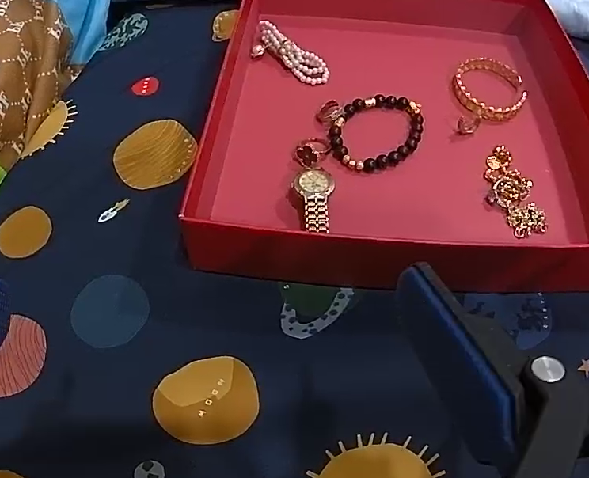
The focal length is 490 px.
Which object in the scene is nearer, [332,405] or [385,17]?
[332,405]

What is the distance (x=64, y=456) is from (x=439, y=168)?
25.9 cm

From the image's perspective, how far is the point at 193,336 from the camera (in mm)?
232

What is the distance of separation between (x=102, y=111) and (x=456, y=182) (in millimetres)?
240

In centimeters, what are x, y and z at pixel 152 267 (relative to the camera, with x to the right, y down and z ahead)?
(-7.4, 1.6, 25.1)

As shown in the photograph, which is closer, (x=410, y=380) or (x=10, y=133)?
(x=410, y=380)

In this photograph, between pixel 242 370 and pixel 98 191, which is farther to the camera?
pixel 98 191

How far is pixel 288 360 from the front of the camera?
0.228 meters

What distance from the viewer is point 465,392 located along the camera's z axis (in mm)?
89

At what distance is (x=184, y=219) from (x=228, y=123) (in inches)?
4.08

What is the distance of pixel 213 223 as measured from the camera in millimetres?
209

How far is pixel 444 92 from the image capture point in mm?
327

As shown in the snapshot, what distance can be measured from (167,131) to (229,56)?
0.215 feet

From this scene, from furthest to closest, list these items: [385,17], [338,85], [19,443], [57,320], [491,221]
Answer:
1. [385,17]
2. [338,85]
3. [491,221]
4. [57,320]
5. [19,443]

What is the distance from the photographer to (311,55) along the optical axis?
1.080 ft

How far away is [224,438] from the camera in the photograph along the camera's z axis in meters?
0.205

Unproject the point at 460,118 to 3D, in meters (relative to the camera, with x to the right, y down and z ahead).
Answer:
(0.116, -0.076, 0.314)

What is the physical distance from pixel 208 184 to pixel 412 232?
0.115 meters

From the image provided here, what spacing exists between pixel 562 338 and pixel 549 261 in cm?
4.8

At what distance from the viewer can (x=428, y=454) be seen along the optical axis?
207 mm

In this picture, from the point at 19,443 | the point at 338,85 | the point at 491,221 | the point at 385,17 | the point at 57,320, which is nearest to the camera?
the point at 19,443

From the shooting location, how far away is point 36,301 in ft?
0.768

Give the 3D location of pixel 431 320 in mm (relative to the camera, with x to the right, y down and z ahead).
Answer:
(30, 19, 104)
